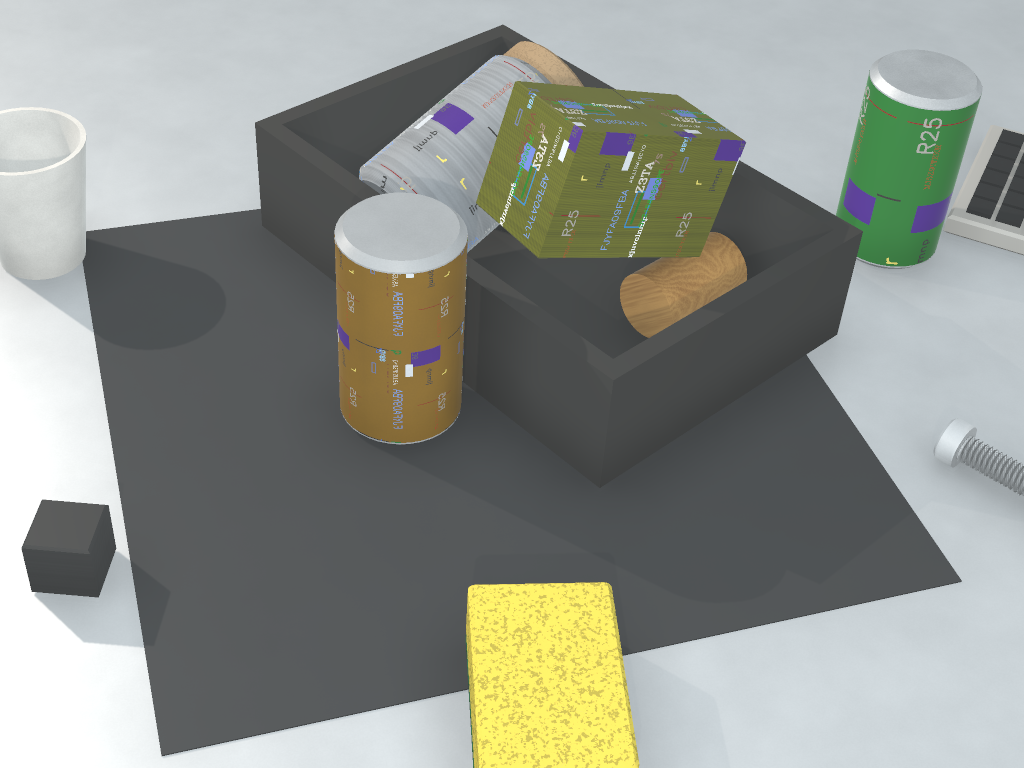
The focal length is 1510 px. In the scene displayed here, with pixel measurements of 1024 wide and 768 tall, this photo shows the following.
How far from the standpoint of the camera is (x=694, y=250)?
867 mm

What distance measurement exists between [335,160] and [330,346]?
0.474 ft

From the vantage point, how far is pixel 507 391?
32.13 inches

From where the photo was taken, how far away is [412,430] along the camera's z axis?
2.608 feet

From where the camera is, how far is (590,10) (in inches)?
46.72

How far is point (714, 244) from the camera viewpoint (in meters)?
0.883

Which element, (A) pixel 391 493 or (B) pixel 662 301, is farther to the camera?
(B) pixel 662 301

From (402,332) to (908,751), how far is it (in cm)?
30.9

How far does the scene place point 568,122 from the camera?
2.534 ft

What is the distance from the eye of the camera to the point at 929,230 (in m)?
0.930

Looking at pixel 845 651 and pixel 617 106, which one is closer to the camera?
pixel 845 651

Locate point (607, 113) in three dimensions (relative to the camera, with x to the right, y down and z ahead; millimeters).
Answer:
(51, -144, 803)

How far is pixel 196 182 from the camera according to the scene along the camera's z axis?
98.1cm

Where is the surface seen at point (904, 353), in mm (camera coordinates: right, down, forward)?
(231, -18, 887)

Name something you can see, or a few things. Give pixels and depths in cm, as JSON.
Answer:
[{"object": "cylinder", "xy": [681, 285], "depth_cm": 85.8}, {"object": "box", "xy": [607, 172], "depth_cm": 79.1}]

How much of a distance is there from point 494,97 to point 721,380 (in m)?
0.207

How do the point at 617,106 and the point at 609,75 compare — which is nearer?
the point at 617,106

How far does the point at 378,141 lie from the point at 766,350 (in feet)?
0.958
